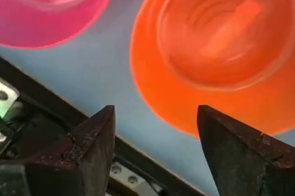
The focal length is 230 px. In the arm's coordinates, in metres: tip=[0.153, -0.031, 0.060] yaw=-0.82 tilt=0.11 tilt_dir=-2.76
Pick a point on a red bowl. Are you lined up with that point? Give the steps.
Red bowl: at (240, 25)
Where the gripper would land: (153, 66)
Gap right in the image: about 0.056 m
Gap up in the image: about 0.028 m
Image right, in the arm's axes = (cos(yaw), sin(yaw)) = (cos(-0.82), sin(-0.82)) = (0.682, -0.731)
Image up, in the arm's axes = (-sin(yaw), cos(yaw)) = (0.731, 0.682)
Move = gap right * image right + gap up * image up = 0.056 * (0.682, -0.731) + 0.028 * (0.731, 0.682) = (0.059, -0.022) m
Goal = tip + move = (0.153, -0.031) + (0.059, -0.022) = (0.212, -0.053) m
Length of the move = sqrt(0.059^2 + (-0.022)^2) = 0.063 m
Lined up (within 0.02 m)? 0.063 >= 0.02, so no
